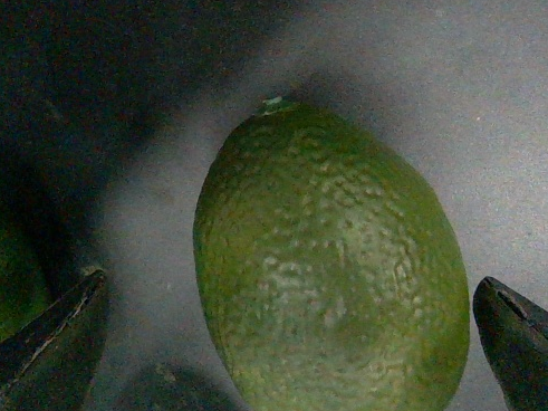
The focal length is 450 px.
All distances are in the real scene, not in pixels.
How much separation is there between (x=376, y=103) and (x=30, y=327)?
0.342 feet

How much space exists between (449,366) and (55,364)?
0.245 feet

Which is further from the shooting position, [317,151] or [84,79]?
[84,79]

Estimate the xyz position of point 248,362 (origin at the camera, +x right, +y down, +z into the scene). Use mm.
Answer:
(-5, 32, 92)

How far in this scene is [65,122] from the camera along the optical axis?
138 mm

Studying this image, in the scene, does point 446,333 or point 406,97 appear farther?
point 406,97

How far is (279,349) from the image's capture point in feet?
0.287

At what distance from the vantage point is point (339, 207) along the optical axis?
0.275ft

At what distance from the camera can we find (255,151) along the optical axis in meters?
0.092

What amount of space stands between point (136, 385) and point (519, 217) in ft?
0.475

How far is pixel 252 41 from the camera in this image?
0.127 meters

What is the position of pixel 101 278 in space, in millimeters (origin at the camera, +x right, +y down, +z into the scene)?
(-37, 16, 94)

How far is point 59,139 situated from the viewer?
140mm

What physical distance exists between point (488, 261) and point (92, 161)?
13.2 centimetres

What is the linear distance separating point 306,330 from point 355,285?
1.3cm

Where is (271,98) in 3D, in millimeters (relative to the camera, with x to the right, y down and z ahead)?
(-1, -32, 132)

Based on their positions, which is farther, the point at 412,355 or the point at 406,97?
the point at 406,97

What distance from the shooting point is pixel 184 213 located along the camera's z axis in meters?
0.146

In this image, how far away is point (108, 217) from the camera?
0.147 metres

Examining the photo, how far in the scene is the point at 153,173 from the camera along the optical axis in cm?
14.2
